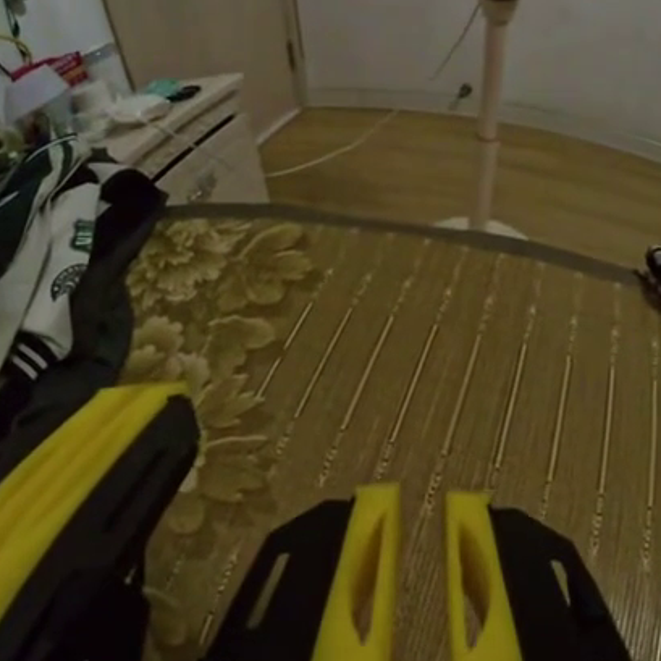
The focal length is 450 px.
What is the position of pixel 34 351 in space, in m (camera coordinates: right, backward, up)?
(-0.460, -0.654, 0.003)

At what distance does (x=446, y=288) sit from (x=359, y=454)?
30.5 centimetres

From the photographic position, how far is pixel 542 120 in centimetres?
245.0

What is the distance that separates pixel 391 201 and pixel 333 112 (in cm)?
123.8

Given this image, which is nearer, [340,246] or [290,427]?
[290,427]

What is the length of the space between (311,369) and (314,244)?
10.90 inches

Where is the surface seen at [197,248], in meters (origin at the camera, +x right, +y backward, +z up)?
(-0.247, -0.868, 0.162)

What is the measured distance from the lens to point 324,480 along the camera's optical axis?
49.5 centimetres

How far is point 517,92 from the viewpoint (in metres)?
2.403

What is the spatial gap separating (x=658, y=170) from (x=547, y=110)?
0.711 m

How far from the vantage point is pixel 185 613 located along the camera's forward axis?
0.417 m

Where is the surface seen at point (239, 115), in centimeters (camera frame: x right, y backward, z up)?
(-32.5, -154.5, 74.7)

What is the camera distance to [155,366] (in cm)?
68.4

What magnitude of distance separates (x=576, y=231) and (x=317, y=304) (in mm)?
1483

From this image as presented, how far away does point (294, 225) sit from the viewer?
85.7 centimetres

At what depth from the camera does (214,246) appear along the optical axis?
861 millimetres

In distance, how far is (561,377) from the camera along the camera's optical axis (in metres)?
0.542

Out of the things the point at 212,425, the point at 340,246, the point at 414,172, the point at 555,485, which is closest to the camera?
the point at 555,485

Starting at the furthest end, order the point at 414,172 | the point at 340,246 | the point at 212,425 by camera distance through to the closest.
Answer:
1. the point at 414,172
2. the point at 340,246
3. the point at 212,425

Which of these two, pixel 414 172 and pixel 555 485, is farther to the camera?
pixel 414 172

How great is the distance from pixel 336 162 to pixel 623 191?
140.1cm

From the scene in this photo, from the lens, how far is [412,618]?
366 millimetres

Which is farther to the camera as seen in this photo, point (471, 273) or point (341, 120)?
point (341, 120)
